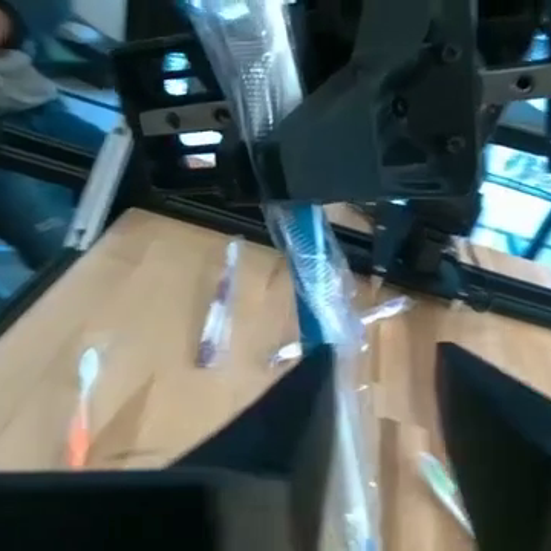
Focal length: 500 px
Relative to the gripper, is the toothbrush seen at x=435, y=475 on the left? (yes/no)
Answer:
no
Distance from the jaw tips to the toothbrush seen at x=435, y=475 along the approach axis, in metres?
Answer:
0.223 m
